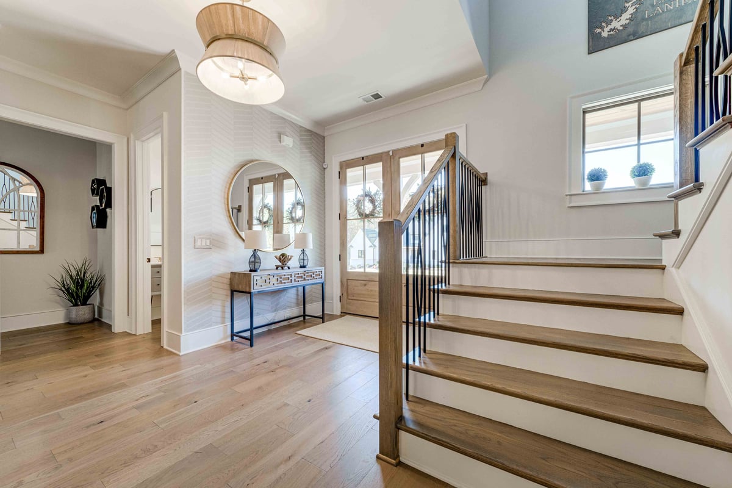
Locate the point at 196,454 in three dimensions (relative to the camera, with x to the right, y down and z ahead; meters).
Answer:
(-0.89, 1.10, 1.58)

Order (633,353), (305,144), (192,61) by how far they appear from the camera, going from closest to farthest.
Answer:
(633,353), (192,61), (305,144)

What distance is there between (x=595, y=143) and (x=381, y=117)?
258 cm

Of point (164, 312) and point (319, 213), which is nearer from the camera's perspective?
point (164, 312)

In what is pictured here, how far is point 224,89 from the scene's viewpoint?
206cm

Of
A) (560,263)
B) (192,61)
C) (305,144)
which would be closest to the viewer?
(560,263)

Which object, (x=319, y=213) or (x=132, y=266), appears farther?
(x=319, y=213)

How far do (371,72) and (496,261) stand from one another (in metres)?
2.52

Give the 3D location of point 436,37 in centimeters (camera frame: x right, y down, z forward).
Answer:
(67, -195, 285)

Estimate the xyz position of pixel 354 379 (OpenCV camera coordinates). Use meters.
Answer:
(-0.09, 1.11, 2.47)

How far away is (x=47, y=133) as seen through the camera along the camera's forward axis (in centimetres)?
433

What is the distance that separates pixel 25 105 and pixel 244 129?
7.06ft

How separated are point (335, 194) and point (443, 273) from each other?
284 centimetres

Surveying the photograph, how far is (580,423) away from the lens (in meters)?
1.27

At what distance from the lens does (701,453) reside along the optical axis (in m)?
1.06

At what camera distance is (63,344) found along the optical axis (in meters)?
3.37

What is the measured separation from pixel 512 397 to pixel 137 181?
444cm

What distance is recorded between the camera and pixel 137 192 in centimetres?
370

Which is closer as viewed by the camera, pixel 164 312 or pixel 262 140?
pixel 164 312

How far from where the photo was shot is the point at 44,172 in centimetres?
426

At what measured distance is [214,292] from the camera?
11.0ft

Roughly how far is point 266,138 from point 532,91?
10.6 feet

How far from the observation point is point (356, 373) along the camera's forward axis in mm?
2574
